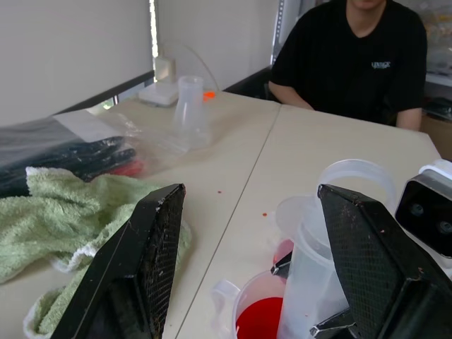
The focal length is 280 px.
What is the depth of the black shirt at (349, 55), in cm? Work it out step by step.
Actual size ~ 46.5 cm
Edge pixels: (283, 46), (425, 67)
Size in the image = sqrt((425 - 283)**2 + (67 - 46)**2) = 144 px
Distance = focal length * actual size / size in the image = 280 * 46.5 / 144 = 90.4 cm
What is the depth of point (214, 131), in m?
0.643
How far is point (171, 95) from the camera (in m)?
0.728
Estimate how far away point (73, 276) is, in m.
0.310
